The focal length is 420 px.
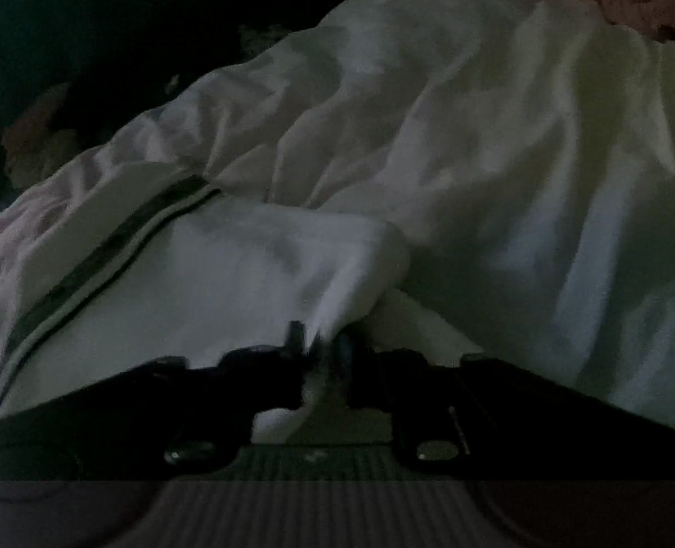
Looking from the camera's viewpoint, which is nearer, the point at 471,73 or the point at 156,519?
the point at 156,519

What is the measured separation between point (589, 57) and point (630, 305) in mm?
226

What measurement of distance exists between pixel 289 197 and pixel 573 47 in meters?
0.269

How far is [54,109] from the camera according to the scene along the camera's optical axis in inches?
36.47

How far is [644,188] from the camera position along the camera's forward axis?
0.579 feet

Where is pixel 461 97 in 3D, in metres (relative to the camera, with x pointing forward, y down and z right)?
(0.263, -0.122, 0.088)

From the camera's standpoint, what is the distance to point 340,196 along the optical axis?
239 millimetres

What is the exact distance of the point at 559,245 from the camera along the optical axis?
177 mm

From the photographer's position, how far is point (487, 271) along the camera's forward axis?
0.600 feet

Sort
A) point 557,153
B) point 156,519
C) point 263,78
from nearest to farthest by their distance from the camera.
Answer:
point 156,519
point 557,153
point 263,78

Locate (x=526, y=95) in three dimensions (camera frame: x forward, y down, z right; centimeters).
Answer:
(24.7, -12.1, 13.3)

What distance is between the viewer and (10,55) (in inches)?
33.48

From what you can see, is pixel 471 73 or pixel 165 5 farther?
pixel 165 5

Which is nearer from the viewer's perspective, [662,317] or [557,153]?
[662,317]

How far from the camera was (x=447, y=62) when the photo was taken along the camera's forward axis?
0.294 m

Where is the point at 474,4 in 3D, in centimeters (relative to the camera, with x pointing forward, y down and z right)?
(34.7, -27.4, 14.6)

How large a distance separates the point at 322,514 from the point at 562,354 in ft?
0.471

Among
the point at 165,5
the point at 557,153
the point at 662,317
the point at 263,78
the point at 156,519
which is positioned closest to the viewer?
the point at 156,519

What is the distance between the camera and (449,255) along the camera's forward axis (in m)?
0.190

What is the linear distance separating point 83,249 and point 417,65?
0.278 m

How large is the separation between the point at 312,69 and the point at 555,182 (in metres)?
0.235

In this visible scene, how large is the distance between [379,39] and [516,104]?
17.1cm

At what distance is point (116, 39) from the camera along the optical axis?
3.363 feet
